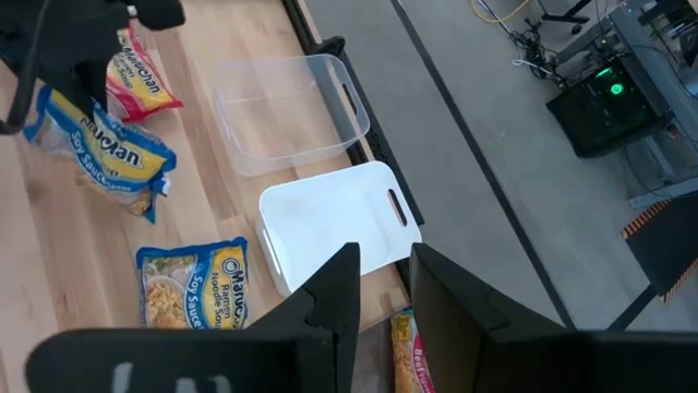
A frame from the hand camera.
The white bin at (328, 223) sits 41 cm from the gripper's fingertips.
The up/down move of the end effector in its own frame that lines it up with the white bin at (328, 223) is 16 cm down.
